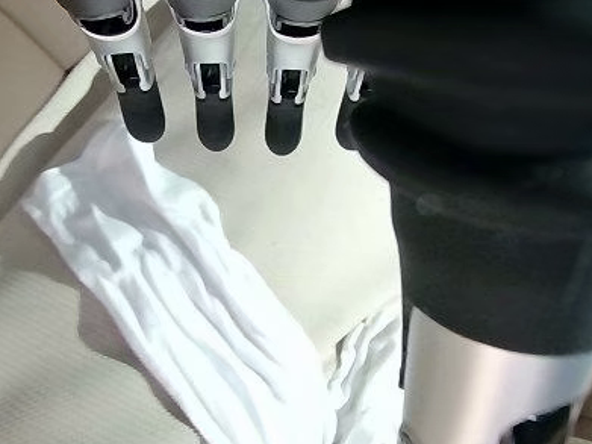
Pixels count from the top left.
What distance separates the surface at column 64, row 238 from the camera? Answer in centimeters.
Looks like 31.2 cm.
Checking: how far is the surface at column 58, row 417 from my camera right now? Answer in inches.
Approximately 10.6 in.
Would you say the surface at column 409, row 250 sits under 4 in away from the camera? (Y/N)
Y.
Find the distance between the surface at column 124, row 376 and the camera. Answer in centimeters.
About 28.7 cm from the camera.
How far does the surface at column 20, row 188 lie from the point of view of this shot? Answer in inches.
It's 13.7 in away.
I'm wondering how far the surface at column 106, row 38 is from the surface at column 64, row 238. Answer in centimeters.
It's about 22.0 cm.
